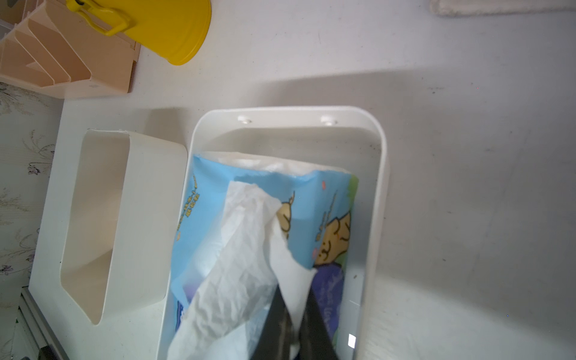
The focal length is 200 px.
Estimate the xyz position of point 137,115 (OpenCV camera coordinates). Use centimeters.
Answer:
(-22.6, -8.8, 29.9)

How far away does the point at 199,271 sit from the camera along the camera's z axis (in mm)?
111

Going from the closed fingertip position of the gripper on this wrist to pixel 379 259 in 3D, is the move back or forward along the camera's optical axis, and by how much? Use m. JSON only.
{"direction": "forward", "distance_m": 0.037}

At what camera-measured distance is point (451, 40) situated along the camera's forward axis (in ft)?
0.410

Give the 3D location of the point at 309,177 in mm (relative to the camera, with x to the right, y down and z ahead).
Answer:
(8, -1, 88)

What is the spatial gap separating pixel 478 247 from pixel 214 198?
0.494ft

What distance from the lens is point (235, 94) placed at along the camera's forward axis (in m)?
0.208

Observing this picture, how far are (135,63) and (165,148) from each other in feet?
0.683

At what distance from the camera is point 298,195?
0.087 m

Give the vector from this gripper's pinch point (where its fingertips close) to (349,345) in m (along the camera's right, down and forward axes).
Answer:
(0.039, 0.053, 0.039)

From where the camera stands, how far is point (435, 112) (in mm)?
126

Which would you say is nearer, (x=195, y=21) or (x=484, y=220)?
(x=484, y=220)

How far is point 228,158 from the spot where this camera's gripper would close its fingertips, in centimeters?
7.7

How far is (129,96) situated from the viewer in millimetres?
316

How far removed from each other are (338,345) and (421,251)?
0.081m

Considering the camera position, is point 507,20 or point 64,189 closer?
point 507,20

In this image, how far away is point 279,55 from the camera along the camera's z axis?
186 mm

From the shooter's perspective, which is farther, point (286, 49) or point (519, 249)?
point (286, 49)

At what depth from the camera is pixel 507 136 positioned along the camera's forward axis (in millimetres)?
109

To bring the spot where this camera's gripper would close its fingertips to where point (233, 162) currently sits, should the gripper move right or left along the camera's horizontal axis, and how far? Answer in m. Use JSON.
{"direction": "left", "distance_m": 0.034}

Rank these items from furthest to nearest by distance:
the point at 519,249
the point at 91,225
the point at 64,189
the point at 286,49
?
the point at 64,189 > the point at 91,225 > the point at 286,49 > the point at 519,249

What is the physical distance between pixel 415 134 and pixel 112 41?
15.68 inches

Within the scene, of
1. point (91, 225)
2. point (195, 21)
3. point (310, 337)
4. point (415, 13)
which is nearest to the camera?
point (310, 337)

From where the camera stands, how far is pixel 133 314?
25.8 centimetres

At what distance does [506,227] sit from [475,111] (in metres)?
0.062

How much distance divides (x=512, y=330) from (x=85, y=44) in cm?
47.5

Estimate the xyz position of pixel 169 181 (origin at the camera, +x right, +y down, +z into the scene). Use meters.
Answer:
(-0.131, 0.003, 0.219)
